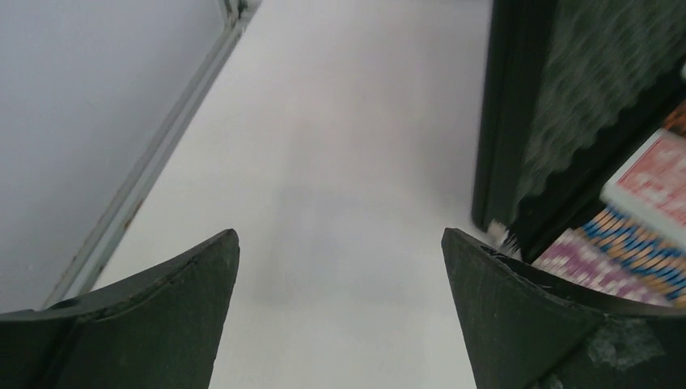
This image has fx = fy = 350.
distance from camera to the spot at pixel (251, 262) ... 27.7 centimetres.
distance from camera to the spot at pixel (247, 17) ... 50.3 centimetres.
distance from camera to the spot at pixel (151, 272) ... 9.8 centimetres.
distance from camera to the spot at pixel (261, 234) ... 29.1 centimetres.
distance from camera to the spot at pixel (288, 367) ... 23.4 centimetres.
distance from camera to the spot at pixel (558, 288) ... 8.3 centimetres.
